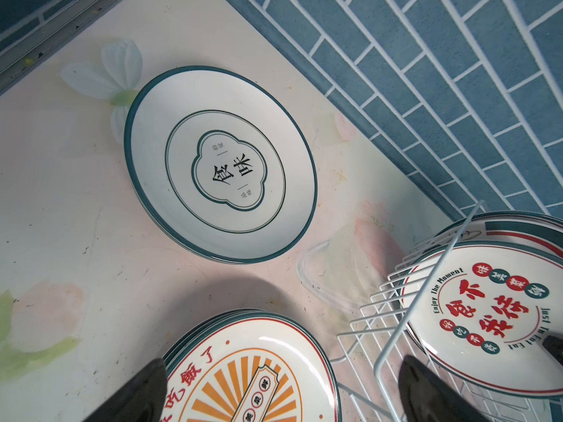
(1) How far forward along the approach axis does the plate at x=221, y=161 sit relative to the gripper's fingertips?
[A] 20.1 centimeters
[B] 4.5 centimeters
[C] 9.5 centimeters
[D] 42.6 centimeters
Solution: A
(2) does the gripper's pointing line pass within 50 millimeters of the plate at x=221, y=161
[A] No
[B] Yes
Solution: A
